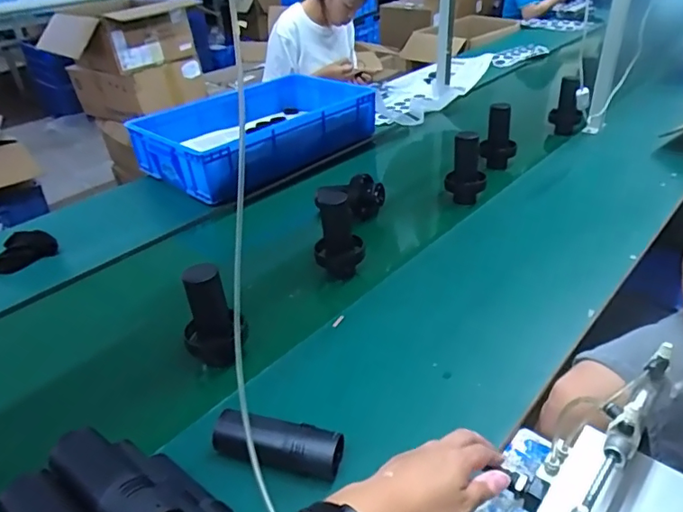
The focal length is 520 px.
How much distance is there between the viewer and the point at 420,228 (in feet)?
6.867

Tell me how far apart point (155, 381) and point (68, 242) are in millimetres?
495

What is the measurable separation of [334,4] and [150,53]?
103.5 cm

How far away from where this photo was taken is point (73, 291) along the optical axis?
1.105m

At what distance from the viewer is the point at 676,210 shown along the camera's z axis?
3.848 ft

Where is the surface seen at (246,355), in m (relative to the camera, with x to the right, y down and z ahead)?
(-0.170, 0.179, 0.930)

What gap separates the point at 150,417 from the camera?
2.960ft

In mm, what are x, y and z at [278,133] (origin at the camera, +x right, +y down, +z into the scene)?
(-166, -324, 1377)

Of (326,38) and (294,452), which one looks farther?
(326,38)

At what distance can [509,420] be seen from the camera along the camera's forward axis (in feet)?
2.488

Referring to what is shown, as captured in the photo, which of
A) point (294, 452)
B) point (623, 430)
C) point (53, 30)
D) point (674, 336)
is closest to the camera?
point (623, 430)

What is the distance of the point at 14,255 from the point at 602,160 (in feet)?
4.883

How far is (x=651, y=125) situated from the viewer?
1.666m

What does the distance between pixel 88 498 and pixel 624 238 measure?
3.476 feet

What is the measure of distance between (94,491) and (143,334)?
415 mm

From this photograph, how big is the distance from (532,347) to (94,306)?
0.953 meters

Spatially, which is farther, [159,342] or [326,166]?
[326,166]

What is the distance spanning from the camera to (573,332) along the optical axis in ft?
2.886

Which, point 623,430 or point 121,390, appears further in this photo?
point 121,390

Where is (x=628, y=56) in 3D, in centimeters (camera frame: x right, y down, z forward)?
(85.4, -59.4, 154.4)

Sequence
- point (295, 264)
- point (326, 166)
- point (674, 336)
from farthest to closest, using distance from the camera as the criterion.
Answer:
point (326, 166)
point (295, 264)
point (674, 336)

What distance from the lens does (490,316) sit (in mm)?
947

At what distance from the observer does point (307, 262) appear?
1.045 m
